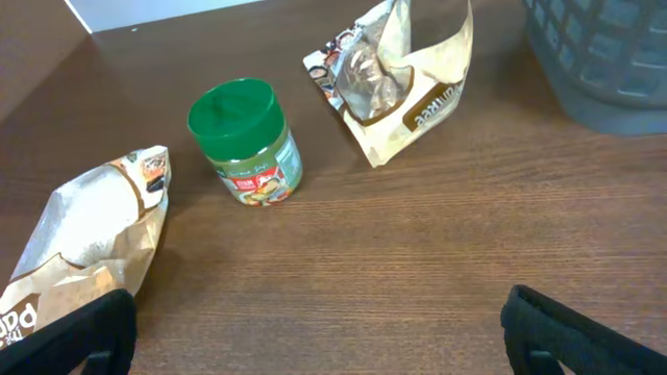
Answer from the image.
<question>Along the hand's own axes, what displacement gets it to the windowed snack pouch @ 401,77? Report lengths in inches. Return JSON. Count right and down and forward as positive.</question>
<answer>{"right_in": 2.3, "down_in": -1.1, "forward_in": 9.4}</answer>
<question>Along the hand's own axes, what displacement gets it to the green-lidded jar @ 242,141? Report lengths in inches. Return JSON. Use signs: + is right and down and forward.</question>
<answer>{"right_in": -2.4, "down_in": 0.0, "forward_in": 5.9}</answer>
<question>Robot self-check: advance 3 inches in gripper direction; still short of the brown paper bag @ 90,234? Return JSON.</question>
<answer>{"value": true}</answer>
